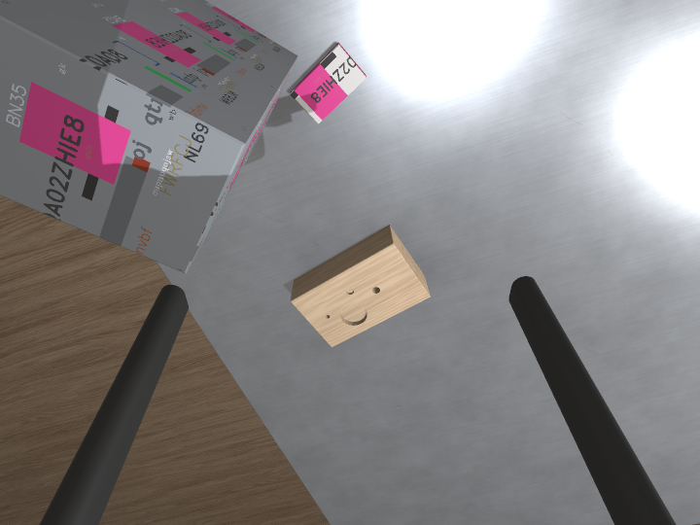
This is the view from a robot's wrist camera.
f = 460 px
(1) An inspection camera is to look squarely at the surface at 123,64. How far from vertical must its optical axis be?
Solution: 90 degrees
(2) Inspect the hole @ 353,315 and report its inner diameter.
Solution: 2.8 centimetres
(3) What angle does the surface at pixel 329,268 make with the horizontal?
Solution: 90 degrees
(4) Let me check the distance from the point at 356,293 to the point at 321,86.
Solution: 19.5 centimetres
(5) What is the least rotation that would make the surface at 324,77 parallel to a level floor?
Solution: 0 degrees
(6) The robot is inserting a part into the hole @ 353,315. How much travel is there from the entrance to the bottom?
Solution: 0.6 centimetres
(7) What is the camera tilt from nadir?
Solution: 31 degrees
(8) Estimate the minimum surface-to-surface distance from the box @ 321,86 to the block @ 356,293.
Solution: 12.4 centimetres
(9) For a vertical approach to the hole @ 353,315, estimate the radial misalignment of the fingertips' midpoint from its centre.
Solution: 21.0 centimetres
